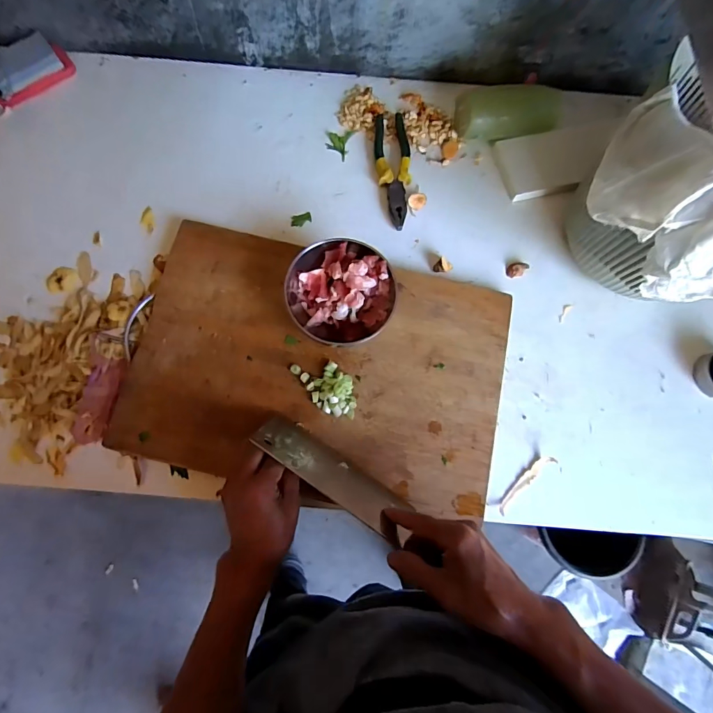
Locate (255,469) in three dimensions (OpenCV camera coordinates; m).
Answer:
(-0.110, 0.122, 0.433)

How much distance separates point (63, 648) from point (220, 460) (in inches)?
47.47

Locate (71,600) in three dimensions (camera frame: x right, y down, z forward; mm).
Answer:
(-872, 746, 1189)

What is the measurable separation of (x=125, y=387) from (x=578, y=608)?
1428 millimetres

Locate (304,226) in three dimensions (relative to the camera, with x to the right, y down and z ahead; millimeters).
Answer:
(-81, -196, 622)

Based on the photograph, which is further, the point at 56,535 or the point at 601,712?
the point at 56,535

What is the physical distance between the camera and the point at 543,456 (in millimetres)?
559

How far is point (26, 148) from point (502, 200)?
752mm

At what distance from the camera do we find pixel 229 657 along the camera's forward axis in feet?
1.221

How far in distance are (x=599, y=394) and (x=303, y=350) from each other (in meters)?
0.419

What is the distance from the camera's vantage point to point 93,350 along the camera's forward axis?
0.536 meters

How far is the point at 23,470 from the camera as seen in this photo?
19.59 inches

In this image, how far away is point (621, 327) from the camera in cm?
61.6

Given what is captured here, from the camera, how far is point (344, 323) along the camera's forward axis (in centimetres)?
54.4

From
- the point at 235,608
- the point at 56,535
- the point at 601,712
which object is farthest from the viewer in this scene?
the point at 56,535

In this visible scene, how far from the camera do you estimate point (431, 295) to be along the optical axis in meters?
0.588

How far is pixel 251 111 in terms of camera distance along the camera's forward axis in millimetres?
673

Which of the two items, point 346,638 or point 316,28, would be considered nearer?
point 346,638

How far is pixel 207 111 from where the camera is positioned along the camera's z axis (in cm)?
67.1

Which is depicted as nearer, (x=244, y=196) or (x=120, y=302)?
(x=120, y=302)

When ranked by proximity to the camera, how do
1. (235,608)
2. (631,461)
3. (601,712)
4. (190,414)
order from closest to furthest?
(601,712), (235,608), (190,414), (631,461)

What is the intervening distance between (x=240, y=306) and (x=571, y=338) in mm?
473

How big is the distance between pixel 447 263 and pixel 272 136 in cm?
35.0
